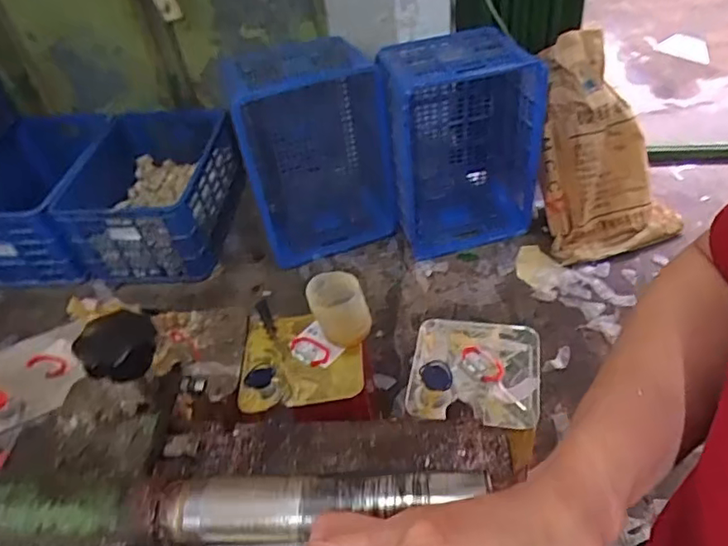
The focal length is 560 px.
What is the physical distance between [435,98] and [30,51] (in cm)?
132.5

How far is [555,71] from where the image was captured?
1.740m

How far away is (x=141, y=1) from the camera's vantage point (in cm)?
171.2

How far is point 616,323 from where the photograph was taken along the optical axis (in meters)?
1.569

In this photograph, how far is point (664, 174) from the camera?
2129 millimetres

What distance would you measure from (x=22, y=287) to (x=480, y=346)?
1.522 meters

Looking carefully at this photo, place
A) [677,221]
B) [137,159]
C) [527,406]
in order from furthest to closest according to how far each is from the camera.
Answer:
[137,159] > [677,221] > [527,406]

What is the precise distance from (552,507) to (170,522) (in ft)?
0.674

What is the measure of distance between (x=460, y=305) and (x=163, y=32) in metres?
1.270

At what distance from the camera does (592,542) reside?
20.7cm

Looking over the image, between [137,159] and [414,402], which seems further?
[137,159]

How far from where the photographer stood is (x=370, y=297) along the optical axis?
169.4 centimetres

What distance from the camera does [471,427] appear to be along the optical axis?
1.214 ft

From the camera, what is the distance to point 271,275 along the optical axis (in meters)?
1.851

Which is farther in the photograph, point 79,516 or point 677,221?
point 677,221

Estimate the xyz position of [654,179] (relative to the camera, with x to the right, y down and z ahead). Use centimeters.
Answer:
(112.5, -36.3, 210.2)

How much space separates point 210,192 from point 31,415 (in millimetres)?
872

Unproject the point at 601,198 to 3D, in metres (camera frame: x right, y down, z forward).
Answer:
(0.793, -0.247, 1.827)

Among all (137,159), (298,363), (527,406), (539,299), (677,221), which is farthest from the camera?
(137,159)

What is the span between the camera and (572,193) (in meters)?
1.819

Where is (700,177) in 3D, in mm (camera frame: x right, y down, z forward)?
(1320, -375, 2122)

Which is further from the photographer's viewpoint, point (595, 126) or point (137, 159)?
point (137, 159)

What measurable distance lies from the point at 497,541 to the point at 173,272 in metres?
1.771
